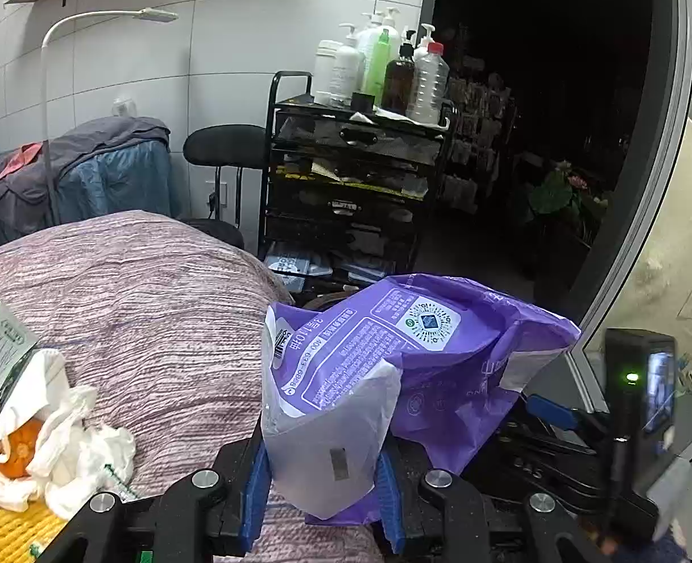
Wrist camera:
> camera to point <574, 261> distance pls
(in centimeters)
~157.7 centimeters
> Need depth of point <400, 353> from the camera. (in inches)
~3.9 inches
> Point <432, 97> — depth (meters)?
~0.608 meters
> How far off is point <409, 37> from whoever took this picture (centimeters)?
~59.8 centimeters
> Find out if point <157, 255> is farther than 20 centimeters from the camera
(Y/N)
Y
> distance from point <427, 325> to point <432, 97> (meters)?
~0.644 meters
